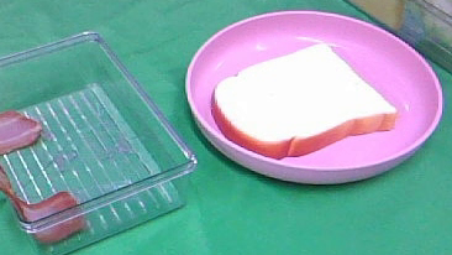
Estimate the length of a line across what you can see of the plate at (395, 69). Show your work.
True size ≈ 20.8 cm
Opposite edges: (187, 97), (442, 97)
Size in the image = 442 − 187 = 255 px
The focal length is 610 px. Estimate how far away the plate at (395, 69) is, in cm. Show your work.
Distance from the camera = focal length × true size / size in the image = 610 × 20.8 / 255 = 49.8 cm
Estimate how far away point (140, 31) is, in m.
0.63
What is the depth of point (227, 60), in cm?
56.7
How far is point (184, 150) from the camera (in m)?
0.44
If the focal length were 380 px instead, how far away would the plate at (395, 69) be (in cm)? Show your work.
Distance from the camera = focal length × true size / size in the image = 380 × 20.8 / 255 = 31.0 cm
